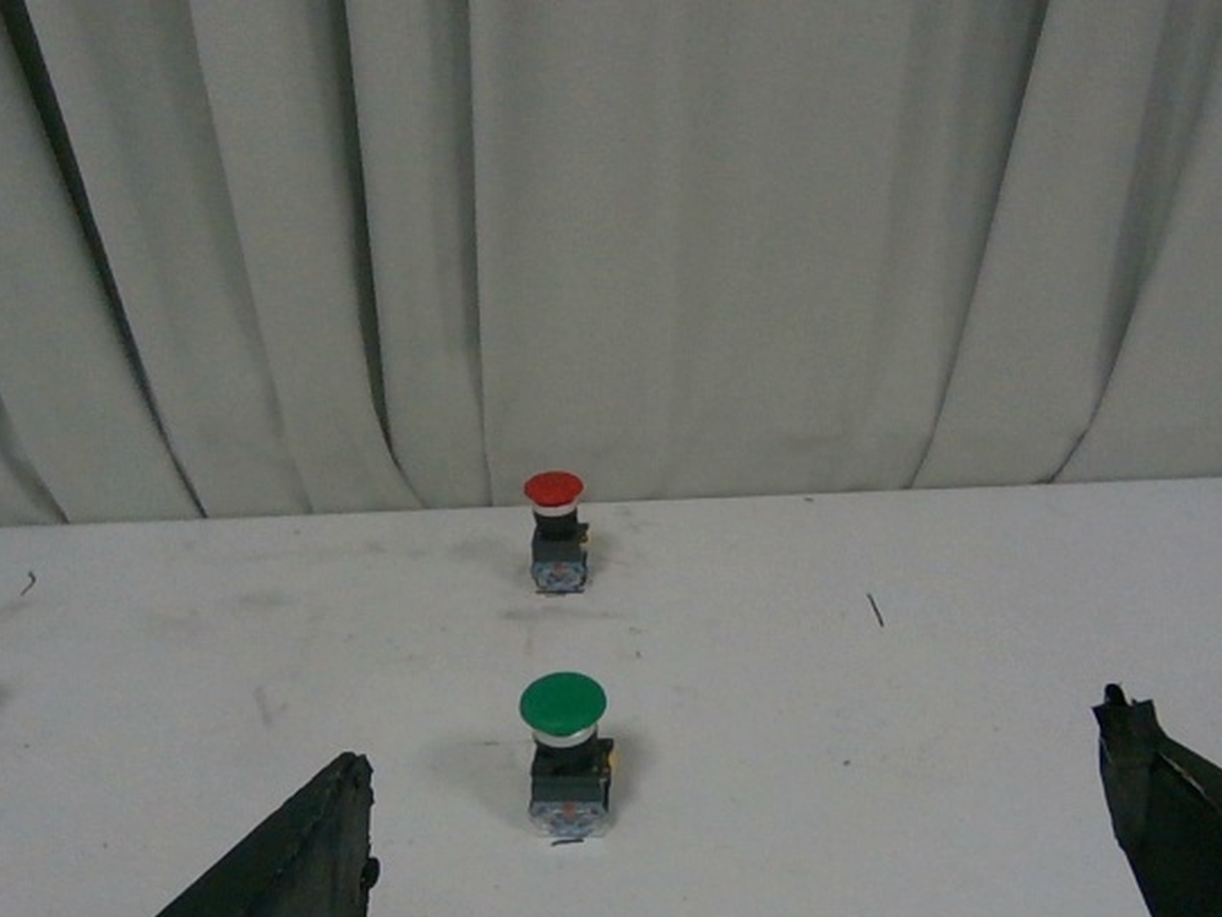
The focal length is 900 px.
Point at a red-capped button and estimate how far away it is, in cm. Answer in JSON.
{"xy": [551, 487], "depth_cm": 58.2}
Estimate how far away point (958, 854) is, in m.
0.412
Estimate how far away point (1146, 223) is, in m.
0.599
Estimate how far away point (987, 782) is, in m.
0.451
